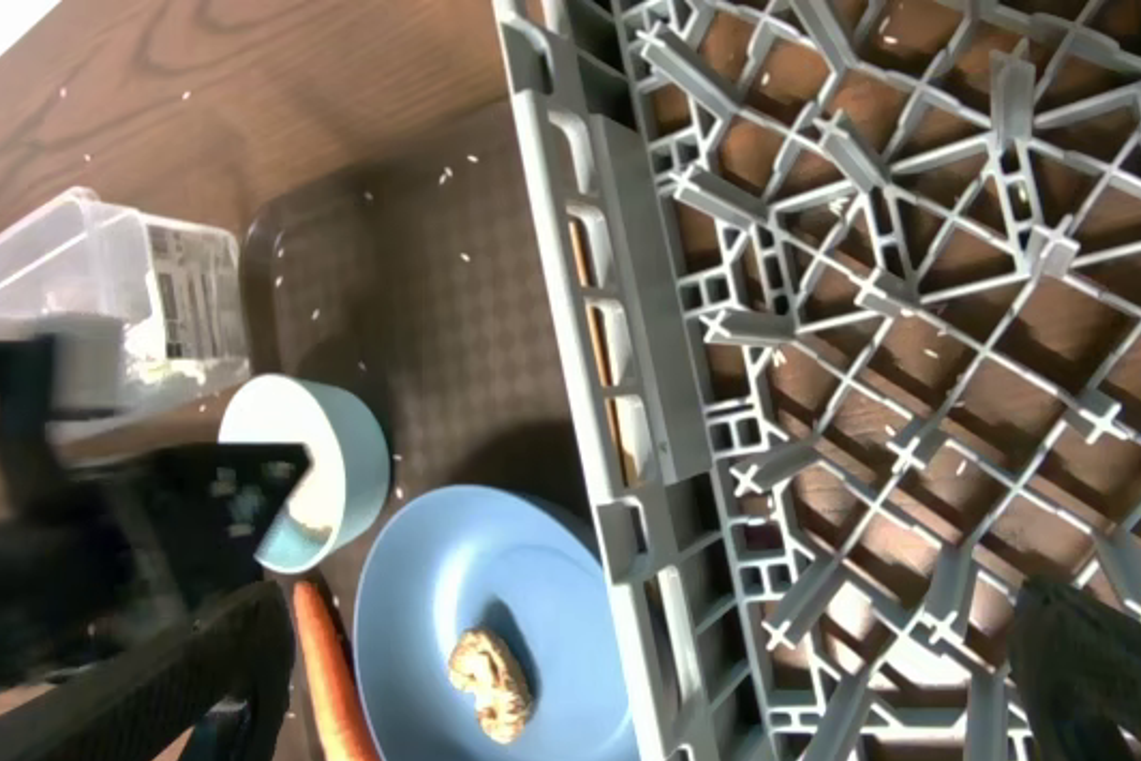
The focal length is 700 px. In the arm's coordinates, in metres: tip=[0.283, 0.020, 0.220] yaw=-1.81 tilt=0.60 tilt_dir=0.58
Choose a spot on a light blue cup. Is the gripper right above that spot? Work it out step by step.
Light blue cup: pixel (284, 408)
Where the gripper would land: (892, 456)
Error right in the image ≈ -0.350 m
Error up in the image ≈ 0.008 m
Image right, in the arm's axes = (cos(yaw), sin(yaw)) = (cos(-1.81), sin(-1.81)) = (-0.237, -0.972)
Image up, in the arm's axes = (-sin(yaw), cos(yaw)) = (0.972, -0.237)
Move = error right × image right + error up × image up = -0.350 × (-0.237, -0.972) + 0.008 × (0.972, -0.237) = (0.091, 0.338) m
Target = tip + move = (0.283, 0.020) + (0.091, 0.338) = (0.374, 0.358) m
Length of the move = √(0.091² + 0.338²) = 0.350 m
Lined up (within 0.02 m)? 0.350 ≥ 0.02, so no
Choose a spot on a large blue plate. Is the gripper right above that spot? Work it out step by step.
Large blue plate: pixel (479, 564)
Where the gripper would land: (892, 456)
Error right in the image ≈ -0.223 m
Error up in the image ≈ -0.077 m
Image right, in the arm's axes = (cos(yaw), sin(yaw)) = (cos(-1.81), sin(-1.81)) = (-0.237, -0.972)
Image up, in the arm's axes = (-sin(yaw), cos(yaw)) = (0.972, -0.237)
Move = error right × image right + error up × image up = -0.223 × (-0.237, -0.972) + (-0.077) × (0.972, -0.237) = (-0.022, 0.235) m
Target = tip + move = (0.283, 0.020) + (-0.022, 0.235) = (0.261, 0.255) m
Length of the move = √((-0.022)² + 0.235²) = 0.236 m
Lined up (within 0.02 m)? 0.236 ≥ 0.02, so no
